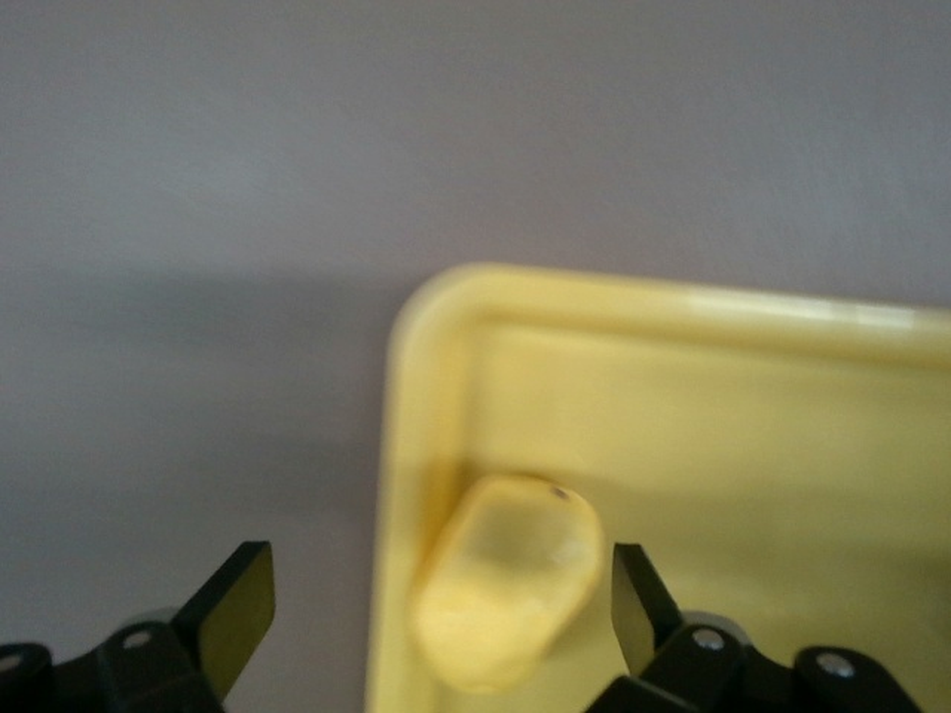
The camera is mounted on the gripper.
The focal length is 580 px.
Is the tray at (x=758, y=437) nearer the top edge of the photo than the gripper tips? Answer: Yes.
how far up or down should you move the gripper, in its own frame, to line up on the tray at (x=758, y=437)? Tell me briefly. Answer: Shift 2.5 cm up.
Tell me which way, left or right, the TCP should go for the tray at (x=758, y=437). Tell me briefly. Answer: The answer is right.
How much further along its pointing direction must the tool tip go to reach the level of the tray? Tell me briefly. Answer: Around 7.3 cm forward.
